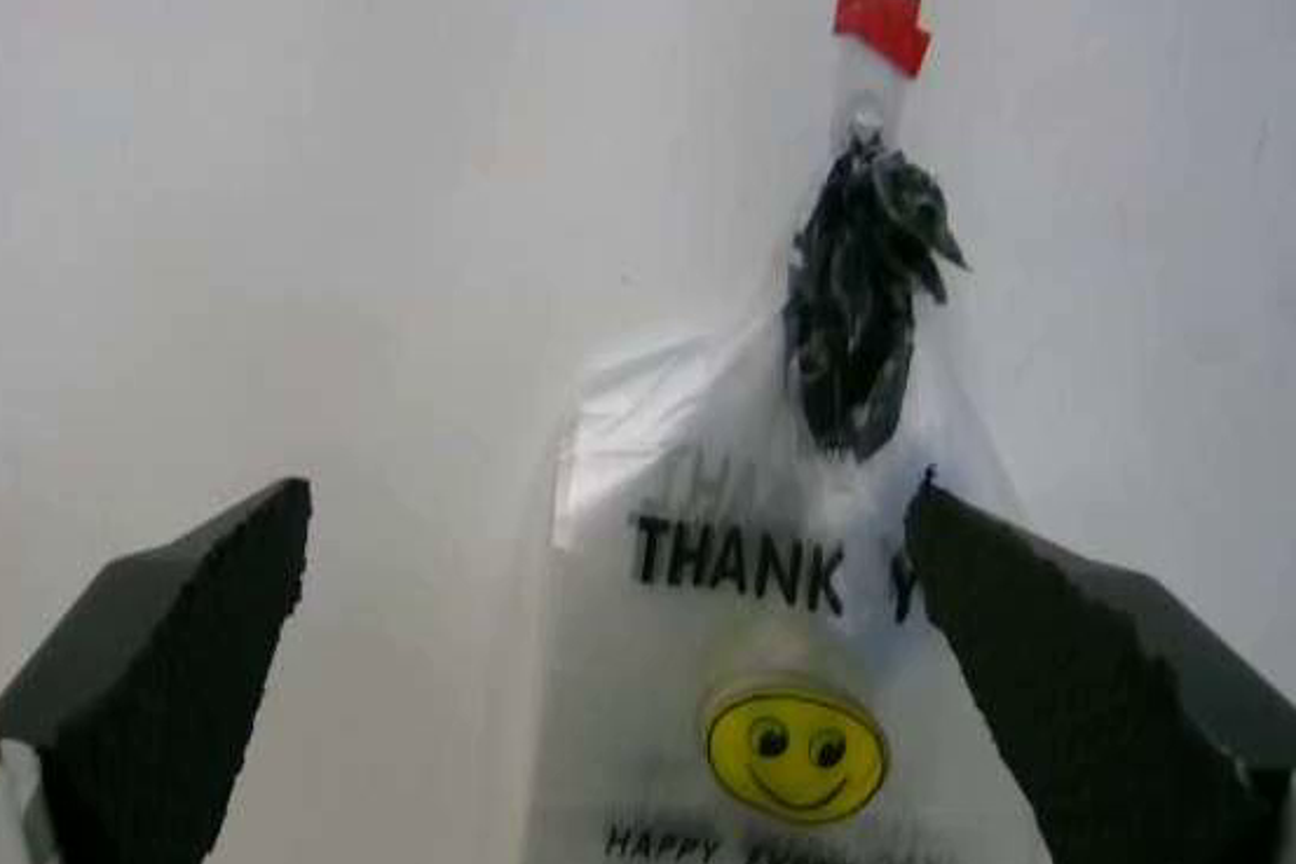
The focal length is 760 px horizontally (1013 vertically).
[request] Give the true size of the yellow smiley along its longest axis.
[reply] 10.7 cm
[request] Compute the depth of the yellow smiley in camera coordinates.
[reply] 44.8 cm
